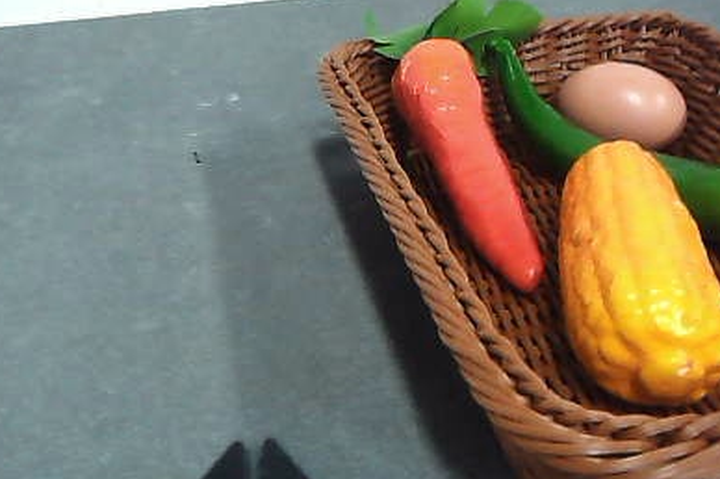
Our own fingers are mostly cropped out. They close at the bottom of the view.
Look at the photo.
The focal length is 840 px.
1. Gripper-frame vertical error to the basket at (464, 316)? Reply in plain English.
Shift 1.1 inches down.
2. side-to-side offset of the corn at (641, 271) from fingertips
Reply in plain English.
Looks like 4.7 inches right.
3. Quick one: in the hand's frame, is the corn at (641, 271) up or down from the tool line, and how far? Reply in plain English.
You'd move 1.0 inches down.
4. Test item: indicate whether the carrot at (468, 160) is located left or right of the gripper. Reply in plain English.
Right, I think.
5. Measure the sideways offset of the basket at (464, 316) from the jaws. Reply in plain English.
2.3 inches right, roughly.
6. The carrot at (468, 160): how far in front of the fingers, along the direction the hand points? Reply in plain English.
Looks like 9.7 inches.
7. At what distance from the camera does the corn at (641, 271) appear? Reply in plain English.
The corn at (641, 271) sits about 10.4 inches away.
